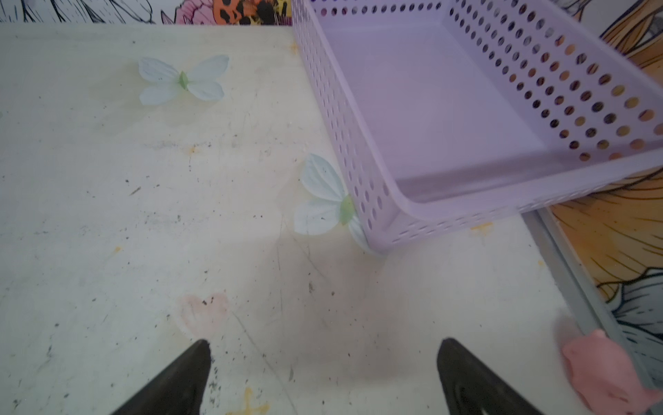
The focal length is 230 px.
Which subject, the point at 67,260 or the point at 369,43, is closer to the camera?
the point at 67,260

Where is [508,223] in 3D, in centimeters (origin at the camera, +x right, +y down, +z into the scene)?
(16.8, 0.5, 21.2)

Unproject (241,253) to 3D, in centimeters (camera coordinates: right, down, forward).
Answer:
(-6.7, 2.7, 18.7)

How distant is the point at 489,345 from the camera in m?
0.168

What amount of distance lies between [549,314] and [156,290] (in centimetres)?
30.0

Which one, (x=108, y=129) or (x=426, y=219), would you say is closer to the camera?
(x=426, y=219)

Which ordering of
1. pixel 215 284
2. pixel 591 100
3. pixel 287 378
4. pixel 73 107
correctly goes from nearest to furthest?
1. pixel 287 378
2. pixel 215 284
3. pixel 591 100
4. pixel 73 107

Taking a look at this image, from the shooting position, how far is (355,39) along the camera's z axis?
32.0 centimetres

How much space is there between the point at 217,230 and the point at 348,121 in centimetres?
13.3

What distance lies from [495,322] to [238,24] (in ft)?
1.476

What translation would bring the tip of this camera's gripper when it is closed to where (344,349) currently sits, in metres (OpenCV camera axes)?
(0.014, 0.035, 0.067)

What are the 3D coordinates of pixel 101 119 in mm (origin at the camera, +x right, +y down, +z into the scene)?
(-230, -95, 239)

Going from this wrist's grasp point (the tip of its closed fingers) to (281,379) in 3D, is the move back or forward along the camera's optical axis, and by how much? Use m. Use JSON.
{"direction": "forward", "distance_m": 0.058}

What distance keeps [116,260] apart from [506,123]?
1.306ft

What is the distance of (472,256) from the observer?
0.645 ft

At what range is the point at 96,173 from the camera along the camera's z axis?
211 mm

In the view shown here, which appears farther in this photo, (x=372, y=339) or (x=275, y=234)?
(x=275, y=234)

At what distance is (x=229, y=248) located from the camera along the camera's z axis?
0.188m

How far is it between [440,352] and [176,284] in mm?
177

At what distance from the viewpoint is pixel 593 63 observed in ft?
0.685

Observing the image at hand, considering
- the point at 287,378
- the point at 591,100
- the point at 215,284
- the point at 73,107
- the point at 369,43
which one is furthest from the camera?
the point at 369,43

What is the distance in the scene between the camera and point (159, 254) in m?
0.183

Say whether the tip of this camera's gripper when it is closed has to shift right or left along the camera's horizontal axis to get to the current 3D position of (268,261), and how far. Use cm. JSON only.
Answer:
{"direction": "left", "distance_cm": 4.5}

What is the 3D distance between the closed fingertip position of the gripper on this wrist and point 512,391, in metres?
0.061

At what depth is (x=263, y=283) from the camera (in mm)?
178

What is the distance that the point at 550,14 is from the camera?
23.5cm

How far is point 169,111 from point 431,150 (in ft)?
0.924
